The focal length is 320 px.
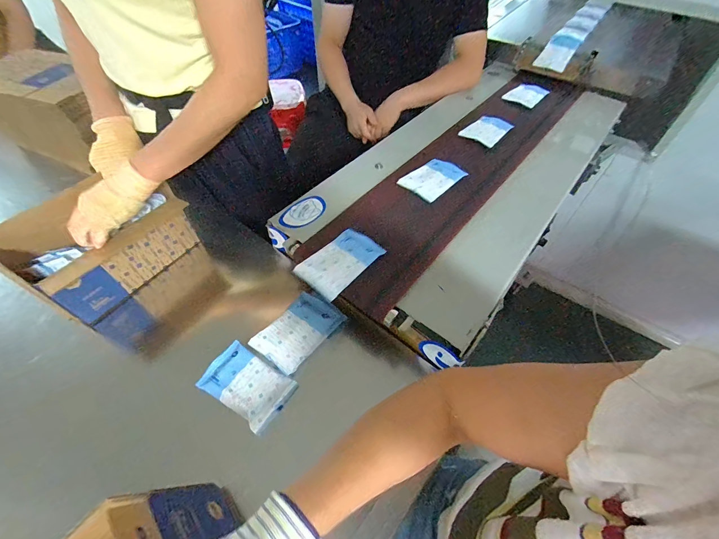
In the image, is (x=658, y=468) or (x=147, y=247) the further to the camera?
(x=147, y=247)

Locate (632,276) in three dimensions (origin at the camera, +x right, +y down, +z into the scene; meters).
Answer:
(1.151, 0.030, 1.369)

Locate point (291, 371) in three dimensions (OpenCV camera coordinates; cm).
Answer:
(-10.6, 15.7, 50.2)

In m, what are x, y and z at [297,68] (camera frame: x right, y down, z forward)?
(-0.471, -1.535, 2.481)

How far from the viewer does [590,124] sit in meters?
1.05

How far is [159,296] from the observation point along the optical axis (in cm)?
65.9

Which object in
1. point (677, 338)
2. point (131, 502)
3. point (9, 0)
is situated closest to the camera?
point (131, 502)

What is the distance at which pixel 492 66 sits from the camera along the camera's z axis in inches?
36.78

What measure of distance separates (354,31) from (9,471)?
181.8 cm

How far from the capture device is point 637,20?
2.941 ft

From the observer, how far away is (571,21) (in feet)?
3.46

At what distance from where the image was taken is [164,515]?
0.31m

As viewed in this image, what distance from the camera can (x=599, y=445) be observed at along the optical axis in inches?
7.47

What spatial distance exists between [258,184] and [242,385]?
18.82 inches

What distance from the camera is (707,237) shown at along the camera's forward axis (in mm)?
1175

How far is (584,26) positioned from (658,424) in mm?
1346

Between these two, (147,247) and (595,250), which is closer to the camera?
(147,247)

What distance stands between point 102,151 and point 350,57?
0.85 metres

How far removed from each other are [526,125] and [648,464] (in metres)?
0.97

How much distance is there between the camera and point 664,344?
1412 millimetres

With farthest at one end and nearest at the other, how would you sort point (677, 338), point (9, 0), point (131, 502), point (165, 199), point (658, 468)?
point (677, 338), point (9, 0), point (165, 199), point (131, 502), point (658, 468)

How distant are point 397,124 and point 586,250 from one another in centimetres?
103.7

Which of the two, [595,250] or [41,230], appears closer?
[41,230]
